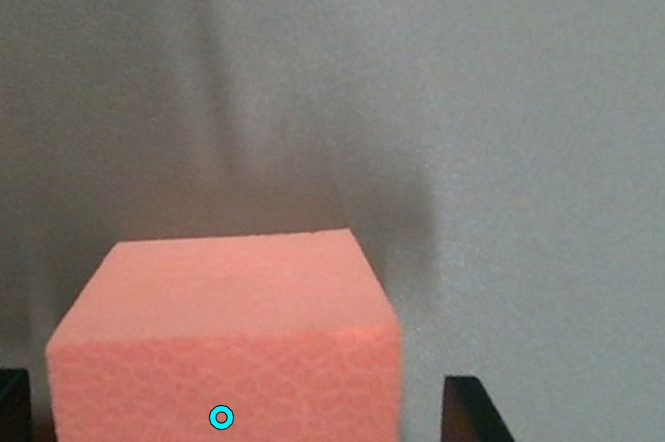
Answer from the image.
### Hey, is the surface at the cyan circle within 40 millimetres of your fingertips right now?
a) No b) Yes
a) No

